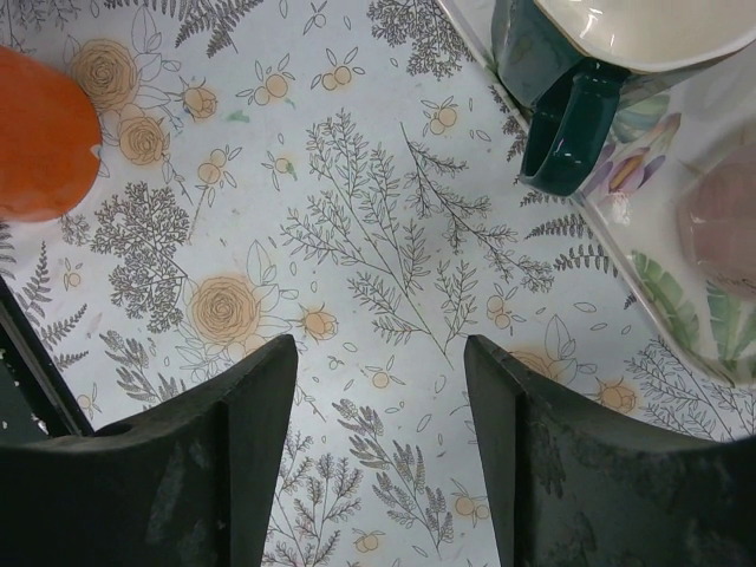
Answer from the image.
**If a tool sweeps the orange mug located at (51,138) leftward in the camera image, does the orange mug located at (51,138) get closer to the teal mug located at (575,62)?**
No.

**If a robot asked for the item further left, in the camera's view, chose wrongly, which did it take, the teal mug located at (575,62) or the orange mug located at (51,138)?**
The teal mug.

**For a person standing where the camera is and facing the same way, which hand, right or left, is farther from the leaf-print tray located at (665,141)?**
Left.

**From the wrist camera's view, on which side of the gripper, right or left, could another object sit without sharing the dark green mug located at (573,93)'s side?**
Left.

